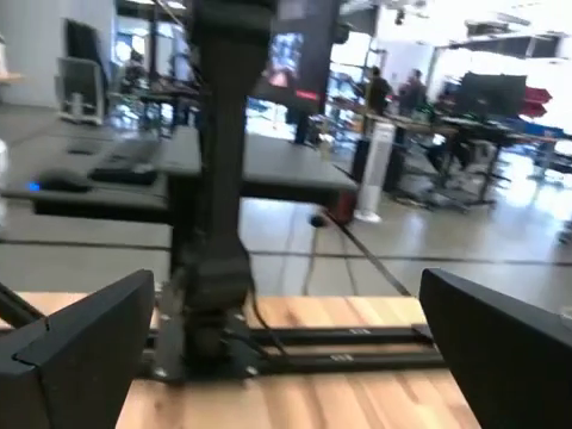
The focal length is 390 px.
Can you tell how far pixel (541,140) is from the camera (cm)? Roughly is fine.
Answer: 453 centimetres
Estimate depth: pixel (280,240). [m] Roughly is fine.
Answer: 3.05 metres
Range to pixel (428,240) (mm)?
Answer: 3477 millimetres
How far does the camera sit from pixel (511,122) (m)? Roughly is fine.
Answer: 4.24 metres
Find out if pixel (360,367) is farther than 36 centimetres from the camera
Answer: yes
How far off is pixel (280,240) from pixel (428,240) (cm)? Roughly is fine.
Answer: 135 centimetres
